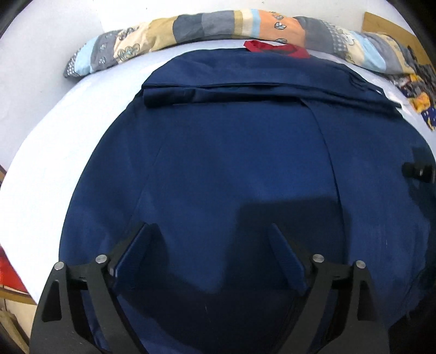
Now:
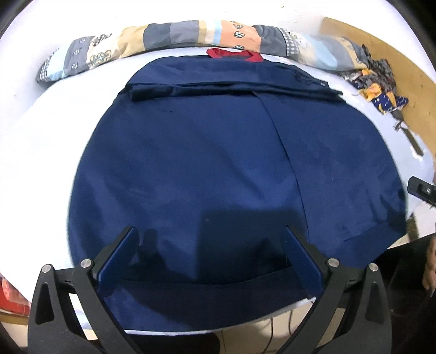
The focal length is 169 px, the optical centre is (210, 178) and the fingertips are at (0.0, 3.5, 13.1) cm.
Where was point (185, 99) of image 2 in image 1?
[211, 106]
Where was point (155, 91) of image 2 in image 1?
[172, 96]
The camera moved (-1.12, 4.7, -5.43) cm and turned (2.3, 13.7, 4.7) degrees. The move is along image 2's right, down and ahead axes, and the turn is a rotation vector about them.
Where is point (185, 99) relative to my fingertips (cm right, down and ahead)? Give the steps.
In image 1: (211, 106)
Lens distortion: too large to triangulate
Depth ≈ 23.5 cm
Right of the camera ≈ -3.8 cm
Down from the camera ≈ -12.1 cm
Offset = (right, down, depth) − fingertips = (-3.8, -12.1, 23.5) − (0.0, 3.5, 13.1) = (-3.8, -15.6, 10.4) cm
If I closed now, would that point be between the fingertips? no
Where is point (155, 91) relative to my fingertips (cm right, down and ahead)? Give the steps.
In image 1: (172, 96)
Lens distortion: too large to triangulate
Depth ≈ 23.2 cm
Right of the camera ≈ -8.7 cm
Down from the camera ≈ -13.8 cm
Offset = (right, down, depth) − fingertips = (-8.7, -13.8, 23.2) − (0.0, 3.5, 13.1) = (-8.7, -17.3, 10.1) cm
If I closed now, would that point be between the fingertips? no
